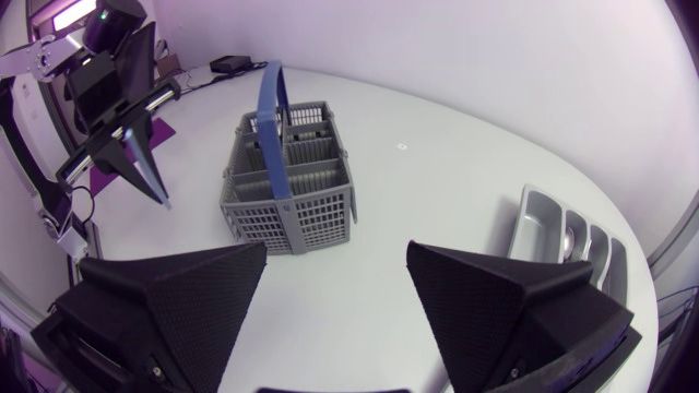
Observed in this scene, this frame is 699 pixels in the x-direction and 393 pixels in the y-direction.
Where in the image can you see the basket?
[291,191]

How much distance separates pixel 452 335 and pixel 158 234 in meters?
0.478

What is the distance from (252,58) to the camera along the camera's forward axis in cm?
107.9

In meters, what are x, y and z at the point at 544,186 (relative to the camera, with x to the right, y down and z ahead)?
(0.442, 0.005, 0.402)

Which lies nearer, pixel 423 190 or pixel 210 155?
pixel 423 190

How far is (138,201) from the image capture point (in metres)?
0.426

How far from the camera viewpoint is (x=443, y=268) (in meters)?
0.072

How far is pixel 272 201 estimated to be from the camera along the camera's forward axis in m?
0.252

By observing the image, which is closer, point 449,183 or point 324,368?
point 324,368

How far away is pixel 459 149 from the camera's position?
0.498 metres

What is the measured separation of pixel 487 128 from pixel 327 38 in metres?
0.605

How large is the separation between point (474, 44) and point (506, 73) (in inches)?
4.39

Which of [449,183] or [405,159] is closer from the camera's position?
[449,183]

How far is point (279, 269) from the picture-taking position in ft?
1.051

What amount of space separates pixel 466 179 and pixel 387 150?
6.79 inches

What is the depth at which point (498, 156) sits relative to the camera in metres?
0.476

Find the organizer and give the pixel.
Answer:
[568, 236]

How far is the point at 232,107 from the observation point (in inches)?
27.97

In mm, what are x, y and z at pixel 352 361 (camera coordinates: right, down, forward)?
(14, 200, 227)
